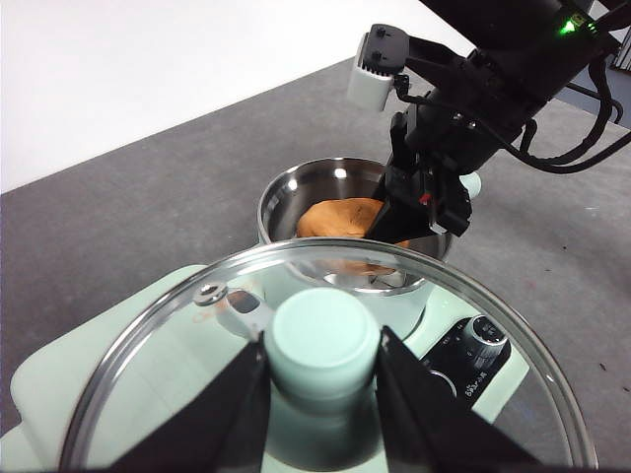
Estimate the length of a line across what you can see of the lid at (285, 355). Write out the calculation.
Physical span ≈ 14.7 cm
Endpoints: (105, 355), (550, 355)
Apparent span = 550 − 105 = 445 px
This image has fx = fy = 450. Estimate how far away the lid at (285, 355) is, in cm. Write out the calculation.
Depth = focal length × physical span / apparent span = 450 × 14.7 / 445 = 14.9 cm
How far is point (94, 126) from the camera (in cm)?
59.0
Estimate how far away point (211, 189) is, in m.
0.58
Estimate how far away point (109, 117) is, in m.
0.60
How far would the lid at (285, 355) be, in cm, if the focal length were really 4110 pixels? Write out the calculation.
Depth = focal length × physical span / apparent span = 4110 × 14.7 / 445 = 135.8 cm
